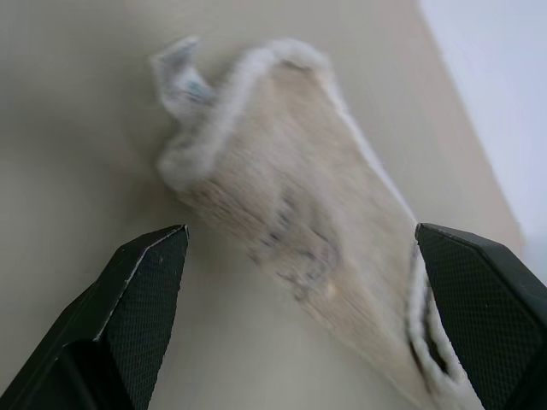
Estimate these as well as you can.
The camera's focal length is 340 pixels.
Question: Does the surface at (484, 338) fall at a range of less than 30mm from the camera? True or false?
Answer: False.

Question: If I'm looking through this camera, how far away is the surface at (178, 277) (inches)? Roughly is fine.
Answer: 4in or so.

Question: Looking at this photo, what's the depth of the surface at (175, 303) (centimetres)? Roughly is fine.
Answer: 9cm from the camera.

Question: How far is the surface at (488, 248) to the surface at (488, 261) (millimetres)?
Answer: Approximately 6mm.

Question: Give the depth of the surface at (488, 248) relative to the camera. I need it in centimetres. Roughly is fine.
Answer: The surface at (488, 248) sits about 7cm away.

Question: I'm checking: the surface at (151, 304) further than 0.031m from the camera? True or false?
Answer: True.

